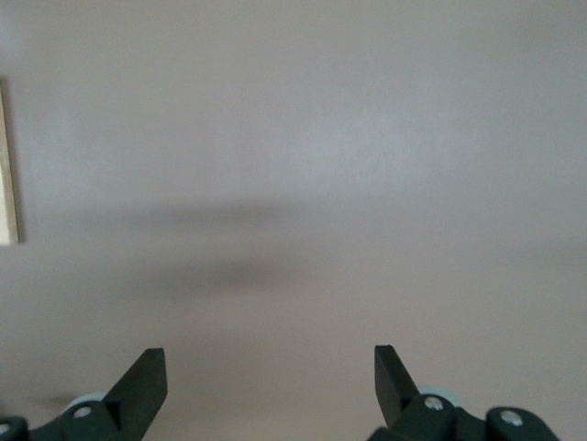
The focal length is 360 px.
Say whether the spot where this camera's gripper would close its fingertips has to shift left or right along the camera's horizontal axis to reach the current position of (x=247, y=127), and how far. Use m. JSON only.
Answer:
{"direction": "left", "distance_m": 0.059}

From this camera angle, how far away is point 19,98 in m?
0.508

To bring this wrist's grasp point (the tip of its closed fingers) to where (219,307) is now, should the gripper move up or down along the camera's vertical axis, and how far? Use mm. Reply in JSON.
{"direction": "down", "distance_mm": 71}

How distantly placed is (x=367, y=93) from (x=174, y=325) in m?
0.451

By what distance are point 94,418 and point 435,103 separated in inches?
20.63

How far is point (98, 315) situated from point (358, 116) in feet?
1.629

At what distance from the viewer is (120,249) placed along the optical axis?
0.535 meters

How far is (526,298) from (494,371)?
0.126 meters

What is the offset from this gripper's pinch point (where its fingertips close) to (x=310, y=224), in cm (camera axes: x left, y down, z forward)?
(-3.2, -5.6, 36.2)

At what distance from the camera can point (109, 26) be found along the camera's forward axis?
49.3 centimetres

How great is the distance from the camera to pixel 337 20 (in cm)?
48.8

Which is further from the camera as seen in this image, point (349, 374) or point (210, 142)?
point (349, 374)

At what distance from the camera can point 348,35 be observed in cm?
49.0

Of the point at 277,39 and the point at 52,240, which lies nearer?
the point at 277,39

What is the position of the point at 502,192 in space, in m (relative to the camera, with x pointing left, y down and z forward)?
(-0.301, -0.043, 0.515)

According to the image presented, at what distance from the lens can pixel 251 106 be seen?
50.4cm

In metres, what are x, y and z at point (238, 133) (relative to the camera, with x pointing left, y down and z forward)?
(0.083, -0.127, 0.510)

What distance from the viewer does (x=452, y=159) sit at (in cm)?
51.0

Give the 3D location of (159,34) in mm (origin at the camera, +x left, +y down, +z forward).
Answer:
(192, -263, 494)

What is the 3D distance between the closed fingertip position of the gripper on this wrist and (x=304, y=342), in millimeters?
407

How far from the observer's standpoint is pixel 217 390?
0.562m

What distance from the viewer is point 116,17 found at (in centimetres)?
49.2

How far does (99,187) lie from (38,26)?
0.236 m

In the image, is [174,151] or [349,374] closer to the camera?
[174,151]

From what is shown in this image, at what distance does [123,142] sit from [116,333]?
0.293 meters
